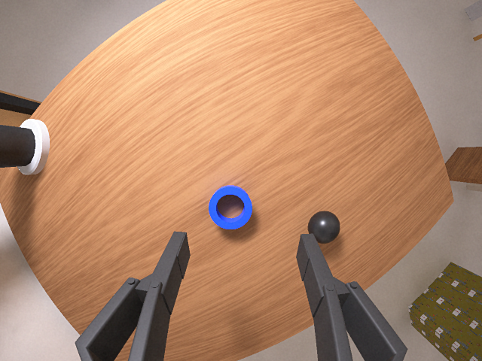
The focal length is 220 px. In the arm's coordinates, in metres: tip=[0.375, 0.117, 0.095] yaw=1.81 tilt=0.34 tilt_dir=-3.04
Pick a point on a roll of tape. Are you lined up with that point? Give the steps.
Roll of tape: pixel (226, 220)
Spot straight below the gripper: (239, 214)
Gap right in the image ≈ -0.015 m
Gap up in the image ≈ -0.004 m
Image right, in the arm's axes = (cos(yaw), sin(yaw)) = (cos(1.81), sin(1.81)) = (-0.237, 0.972)
Image up, in the arm's axes = (-sin(yaw), cos(yaw)) = (-0.972, -0.237)
Move = gap right * image right + gap up * image up = -0.015 * (-0.237, 0.972) + (-0.004) * (-0.972, -0.237) = (0.007, -0.014) m
Goal = tip + move = (0.375, 0.117) + (0.007, -0.014) = (0.382, 0.103) m
Distance to move = sqrt(0.007^2 + (-0.014)^2) = 0.016 m
Lined up (within 0.02 m)? 0.016 < 0.02, so yes
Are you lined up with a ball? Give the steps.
Ball: pixel (324, 226)
Spot straight below the gripper: (239, 214)
Gap right in the image ≈ 0.092 m
Gap up in the image ≈ -0.006 m
Image right, in the arm's axes = (cos(yaw), sin(yaw)) = (cos(1.81), sin(1.81)) = (-0.237, 0.972)
Image up, in the arm's axes = (-sin(yaw), cos(yaw)) = (-0.972, -0.237)
Move = gap right * image right + gap up * image up = 0.092 * (-0.237, 0.972) + (-0.006) * (-0.972, -0.237) = (-0.016, 0.091) m
Goal = tip + move = (0.375, 0.117) + (-0.016, 0.091) = (0.359, 0.208) m
Distance to move = sqrt((-0.016)^2 + 0.091^2) = 0.092 m
Lined up (within 0.02 m)? 0.092 >= 0.02, so no
